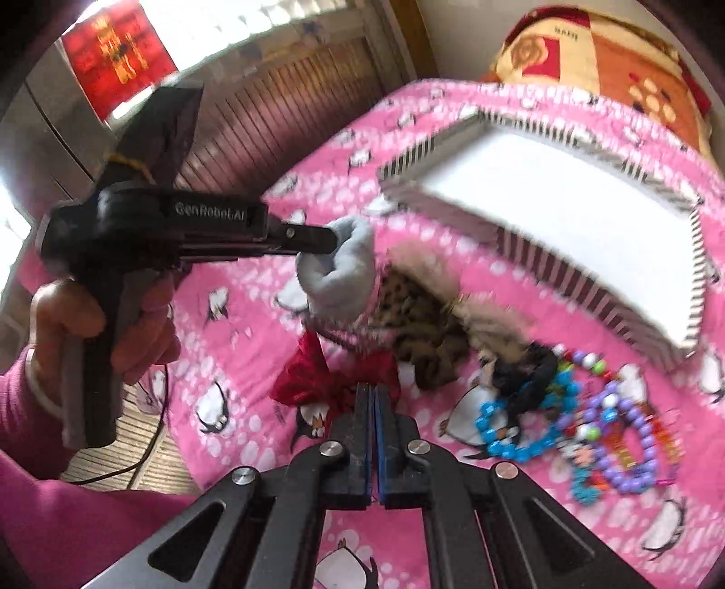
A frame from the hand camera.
- Can you see whether the tan bow at (490, 317) or the red satin bow at (313, 376) is farther from the camera?
a) the red satin bow
b) the tan bow
- a) the red satin bow
- Can you see whether the surface at (361, 394) or the wooden wall panel at (272, 104) is farther from the camera?
a) the wooden wall panel at (272, 104)
b) the surface at (361, 394)
- a) the wooden wall panel at (272, 104)
- Can you see whether the leopard-print scrunchie at (422, 322) or the surface at (151, 194) is farther from the camera?
a) the leopard-print scrunchie at (422, 322)
b) the surface at (151, 194)
- a) the leopard-print scrunchie at (422, 322)
- Can you see whether the surface at (555, 370) or the surface at (188, 436) is farther from the camera?
a) the surface at (555, 370)
b) the surface at (188, 436)
- b) the surface at (188, 436)
- Can you see whether the surface at (192, 181) or the surface at (386, 193) is farther from the camera?
a) the surface at (386, 193)
b) the surface at (192, 181)
- b) the surface at (192, 181)
